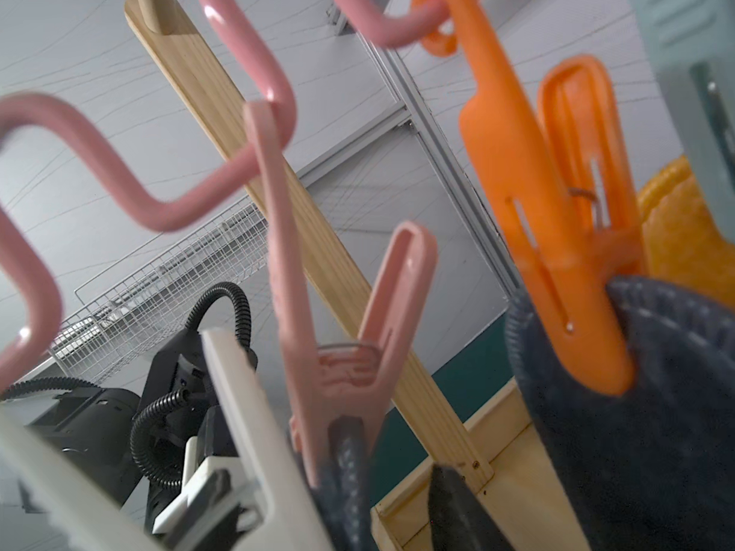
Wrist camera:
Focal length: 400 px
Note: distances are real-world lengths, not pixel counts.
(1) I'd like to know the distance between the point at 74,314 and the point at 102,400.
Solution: ~43.6 cm
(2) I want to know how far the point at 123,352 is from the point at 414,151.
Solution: ~59.8 cm
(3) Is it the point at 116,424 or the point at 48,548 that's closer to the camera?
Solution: The point at 116,424
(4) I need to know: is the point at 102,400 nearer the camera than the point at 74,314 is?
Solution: Yes
